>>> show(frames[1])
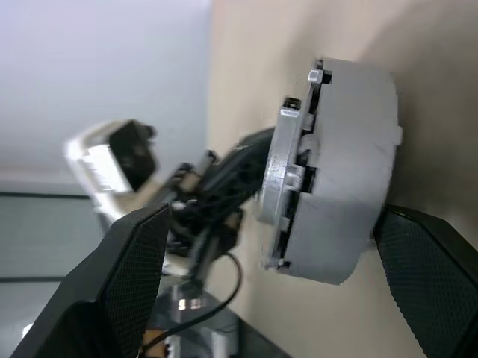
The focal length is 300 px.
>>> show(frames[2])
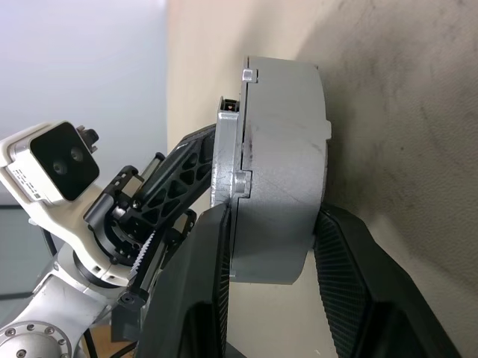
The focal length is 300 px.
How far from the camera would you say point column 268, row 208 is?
roughly 8.5cm
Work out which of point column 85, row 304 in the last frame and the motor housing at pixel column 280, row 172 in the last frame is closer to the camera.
the motor housing at pixel column 280, row 172 in the last frame
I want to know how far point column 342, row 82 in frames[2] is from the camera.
roughly 12.1cm
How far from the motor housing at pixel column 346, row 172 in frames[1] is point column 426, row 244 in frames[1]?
roughly 2.8cm
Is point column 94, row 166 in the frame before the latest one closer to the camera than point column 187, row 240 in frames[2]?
no
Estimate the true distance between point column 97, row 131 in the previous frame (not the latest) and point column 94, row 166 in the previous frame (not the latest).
roughly 2.1cm
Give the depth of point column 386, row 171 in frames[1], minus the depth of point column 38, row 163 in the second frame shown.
-6.0cm
